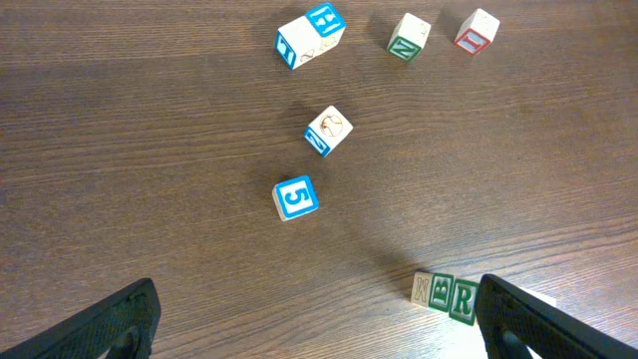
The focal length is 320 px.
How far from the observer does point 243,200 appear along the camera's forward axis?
0.29 m

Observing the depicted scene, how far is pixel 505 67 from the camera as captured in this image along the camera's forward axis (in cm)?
39.1

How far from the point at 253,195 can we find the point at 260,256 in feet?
0.18

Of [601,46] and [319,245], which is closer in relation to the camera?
[319,245]

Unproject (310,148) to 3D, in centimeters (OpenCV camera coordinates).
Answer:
(-0.9, -3.1, 31.4)

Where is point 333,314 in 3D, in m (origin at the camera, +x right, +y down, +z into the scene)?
(0.012, 0.120, 0.288)

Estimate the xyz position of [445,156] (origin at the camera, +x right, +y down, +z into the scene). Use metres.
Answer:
(0.134, -0.026, 0.346)

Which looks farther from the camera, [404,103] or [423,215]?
[404,103]

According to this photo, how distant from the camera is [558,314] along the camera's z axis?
0.239 feet

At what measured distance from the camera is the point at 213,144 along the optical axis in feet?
0.97

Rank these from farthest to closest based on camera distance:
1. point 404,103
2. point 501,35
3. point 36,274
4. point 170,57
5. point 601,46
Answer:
point 601,46 > point 501,35 > point 404,103 > point 170,57 > point 36,274

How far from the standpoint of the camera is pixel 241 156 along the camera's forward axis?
0.978ft

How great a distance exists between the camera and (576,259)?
1.174ft

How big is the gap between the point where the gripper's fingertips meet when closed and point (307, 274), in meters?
0.20

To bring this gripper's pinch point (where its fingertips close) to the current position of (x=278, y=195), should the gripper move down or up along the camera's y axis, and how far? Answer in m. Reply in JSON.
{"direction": "up", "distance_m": 0.021}

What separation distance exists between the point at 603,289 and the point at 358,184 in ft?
1.00

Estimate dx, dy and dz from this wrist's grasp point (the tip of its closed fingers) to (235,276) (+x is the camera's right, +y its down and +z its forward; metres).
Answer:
(-0.071, 0.049, 0.181)

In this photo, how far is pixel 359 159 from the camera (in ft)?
1.06

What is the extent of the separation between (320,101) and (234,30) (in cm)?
11.1

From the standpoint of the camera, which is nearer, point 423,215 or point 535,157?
point 423,215

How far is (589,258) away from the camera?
36.2 centimetres

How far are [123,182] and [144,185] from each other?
0.02 m

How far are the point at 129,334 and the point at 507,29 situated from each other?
0.49m

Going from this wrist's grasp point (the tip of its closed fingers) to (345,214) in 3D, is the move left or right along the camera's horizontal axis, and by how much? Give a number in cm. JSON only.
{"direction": "right", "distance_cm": 2.5}

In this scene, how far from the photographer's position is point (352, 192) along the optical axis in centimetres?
31.5

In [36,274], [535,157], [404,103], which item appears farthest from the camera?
[535,157]

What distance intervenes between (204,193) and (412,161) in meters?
0.21
